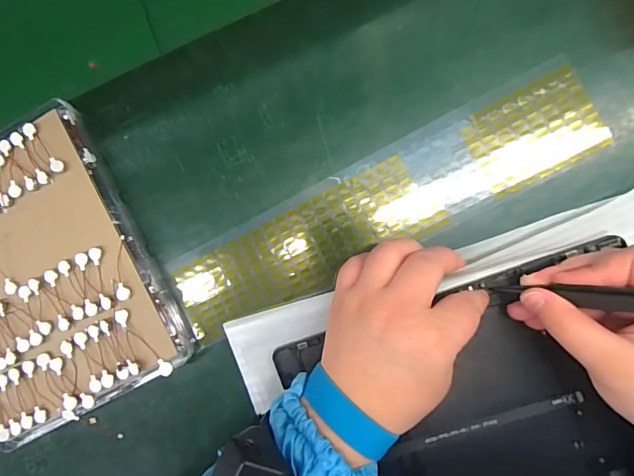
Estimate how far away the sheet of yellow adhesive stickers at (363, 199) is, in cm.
28.5
